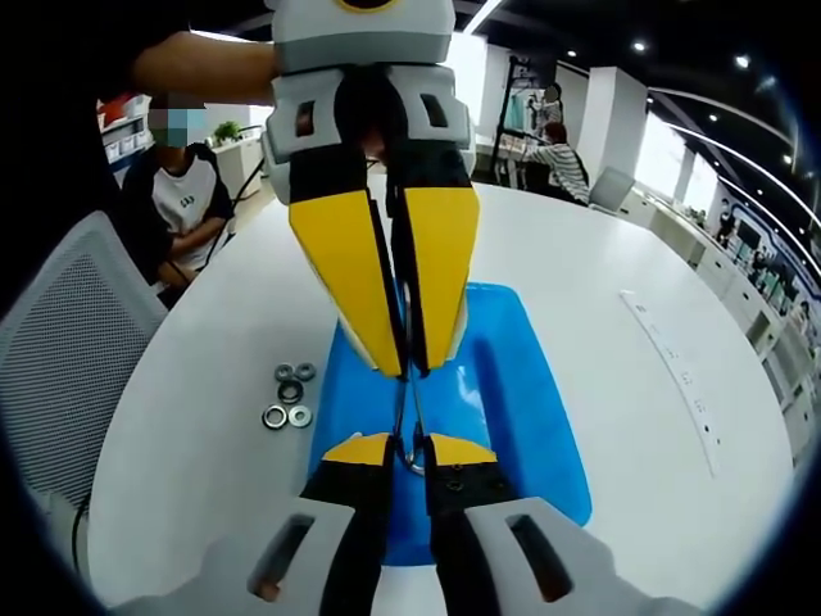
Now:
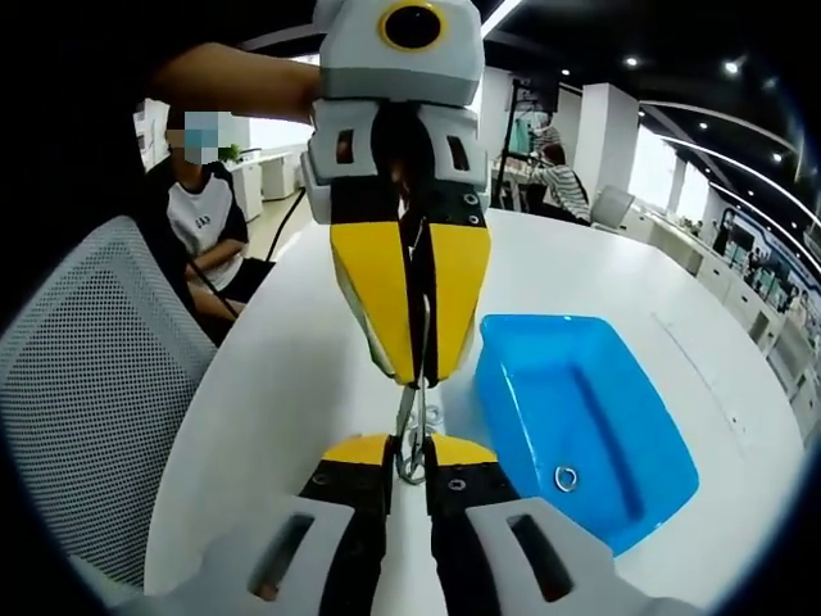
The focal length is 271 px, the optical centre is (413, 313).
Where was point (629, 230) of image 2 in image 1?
[630, 214]
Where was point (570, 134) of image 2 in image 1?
[574, 115]
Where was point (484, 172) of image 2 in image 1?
moved
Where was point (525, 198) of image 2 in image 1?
[523, 176]
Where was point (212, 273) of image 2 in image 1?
[199, 249]
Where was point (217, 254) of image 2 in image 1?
[203, 231]
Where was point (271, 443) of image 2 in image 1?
[184, 384]
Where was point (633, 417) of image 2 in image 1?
[527, 406]
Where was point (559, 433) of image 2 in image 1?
[433, 408]
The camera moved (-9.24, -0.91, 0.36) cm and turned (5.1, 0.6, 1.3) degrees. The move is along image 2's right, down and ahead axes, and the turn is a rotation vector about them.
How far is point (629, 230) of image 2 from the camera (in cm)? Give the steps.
In image 1: (630, 214)
Lens distortion: too large to triangulate
Depth by eye ≈ 224.3 cm
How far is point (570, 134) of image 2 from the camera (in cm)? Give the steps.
In image 1: (574, 115)
Lens distortion: too large to triangulate
Depth by eye ≈ 303.3 cm
